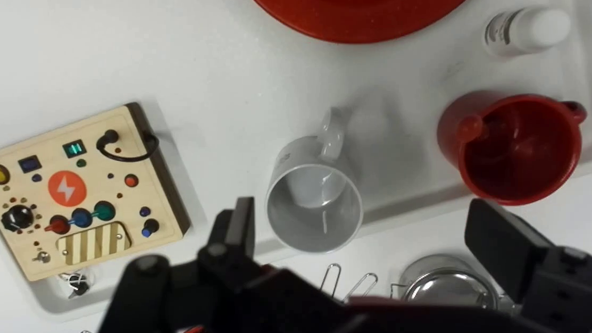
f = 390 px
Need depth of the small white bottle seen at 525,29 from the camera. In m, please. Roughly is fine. Its depth is about 0.30 m.
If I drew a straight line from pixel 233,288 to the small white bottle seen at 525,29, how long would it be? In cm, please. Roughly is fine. 31 cm
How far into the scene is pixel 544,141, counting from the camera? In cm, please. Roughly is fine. The depth is 34 cm.
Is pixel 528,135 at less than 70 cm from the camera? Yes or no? Yes
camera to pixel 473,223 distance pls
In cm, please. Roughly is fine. I'd estimate 16 cm.
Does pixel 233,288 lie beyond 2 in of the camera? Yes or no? Yes
